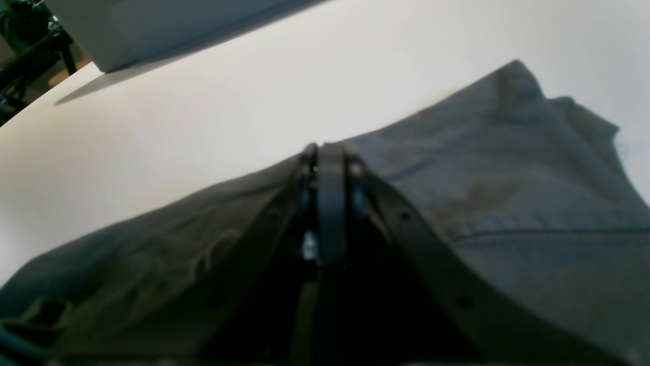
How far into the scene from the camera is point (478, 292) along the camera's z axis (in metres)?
0.059

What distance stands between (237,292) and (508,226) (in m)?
0.124

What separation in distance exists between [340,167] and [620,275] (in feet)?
0.376

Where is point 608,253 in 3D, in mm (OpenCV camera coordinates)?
(112, 28, 123)

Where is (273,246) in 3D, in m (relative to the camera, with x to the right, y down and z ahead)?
(-0.012, 0.014, 0.074)

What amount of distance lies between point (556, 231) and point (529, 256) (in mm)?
16

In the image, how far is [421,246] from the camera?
0.072 meters

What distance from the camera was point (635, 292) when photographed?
0.368 feet

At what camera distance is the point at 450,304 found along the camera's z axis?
56 millimetres

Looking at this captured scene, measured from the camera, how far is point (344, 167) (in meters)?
0.106

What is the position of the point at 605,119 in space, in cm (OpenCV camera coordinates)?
(15.6, -3.5, 17.5)

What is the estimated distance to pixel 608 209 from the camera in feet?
0.435

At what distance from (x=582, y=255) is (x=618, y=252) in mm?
13

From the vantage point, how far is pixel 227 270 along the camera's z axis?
0.221ft

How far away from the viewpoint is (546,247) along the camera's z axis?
0.131 meters

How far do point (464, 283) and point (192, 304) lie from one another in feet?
0.165

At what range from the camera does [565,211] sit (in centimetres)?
13.7
